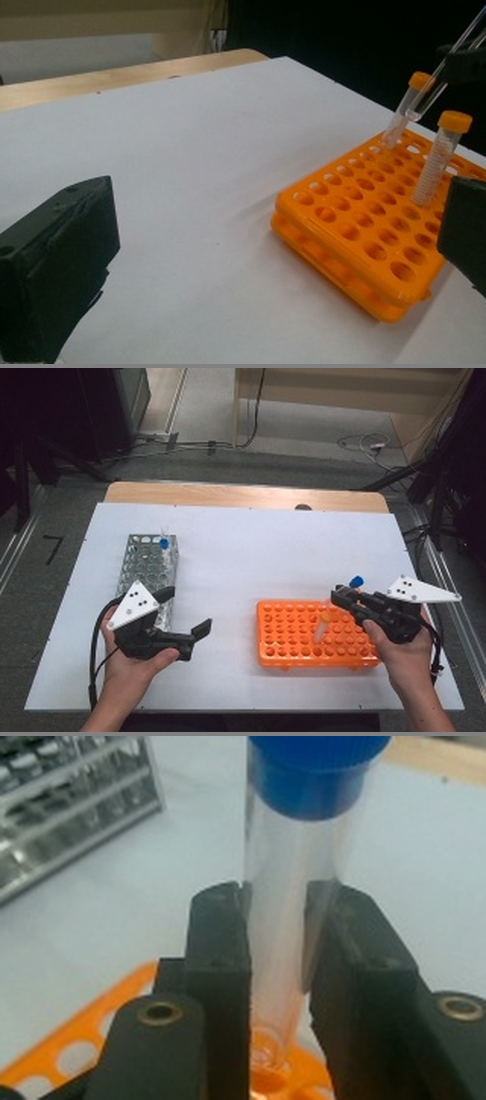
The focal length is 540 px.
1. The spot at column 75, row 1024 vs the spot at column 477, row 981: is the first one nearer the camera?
Yes.
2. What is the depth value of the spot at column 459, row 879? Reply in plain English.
Roughly 34.9 centimetres from the viewpoint.
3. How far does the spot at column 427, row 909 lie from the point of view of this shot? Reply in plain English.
I'd estimate 33.1 centimetres.
